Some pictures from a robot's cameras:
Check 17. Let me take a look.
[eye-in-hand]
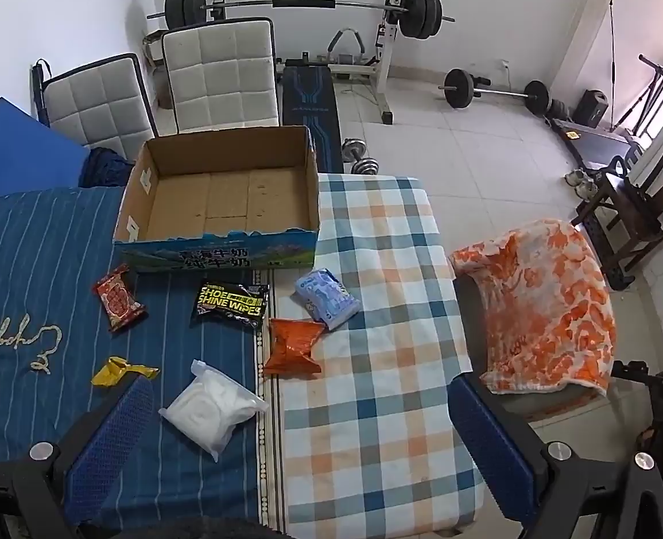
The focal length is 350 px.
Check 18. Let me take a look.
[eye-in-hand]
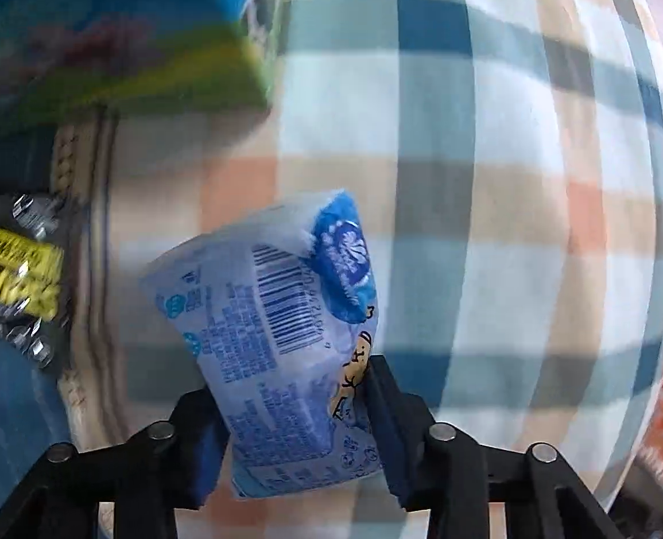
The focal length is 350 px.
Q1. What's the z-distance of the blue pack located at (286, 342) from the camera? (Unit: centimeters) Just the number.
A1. 8.4

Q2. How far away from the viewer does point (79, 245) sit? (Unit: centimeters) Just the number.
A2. 11.2

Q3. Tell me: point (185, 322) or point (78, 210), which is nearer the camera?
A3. point (185, 322)

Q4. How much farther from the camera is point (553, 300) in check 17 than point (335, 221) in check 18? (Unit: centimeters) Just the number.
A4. 50.4

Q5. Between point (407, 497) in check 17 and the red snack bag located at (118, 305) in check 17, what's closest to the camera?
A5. point (407, 497) in check 17

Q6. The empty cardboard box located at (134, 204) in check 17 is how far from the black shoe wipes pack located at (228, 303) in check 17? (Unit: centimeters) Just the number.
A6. 25.7

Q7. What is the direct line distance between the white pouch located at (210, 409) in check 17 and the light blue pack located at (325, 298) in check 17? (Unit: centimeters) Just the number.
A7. 23.8

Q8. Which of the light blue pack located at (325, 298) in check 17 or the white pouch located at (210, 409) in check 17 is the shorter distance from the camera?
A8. white pouch

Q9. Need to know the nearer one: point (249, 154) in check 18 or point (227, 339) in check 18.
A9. point (227, 339) in check 18

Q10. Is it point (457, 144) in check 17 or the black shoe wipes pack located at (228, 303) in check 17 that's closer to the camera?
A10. black shoe wipes pack located at (228, 303) in check 17

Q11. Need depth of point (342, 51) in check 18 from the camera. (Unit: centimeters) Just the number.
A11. 10.7

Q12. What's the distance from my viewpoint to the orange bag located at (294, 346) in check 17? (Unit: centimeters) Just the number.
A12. 49.8

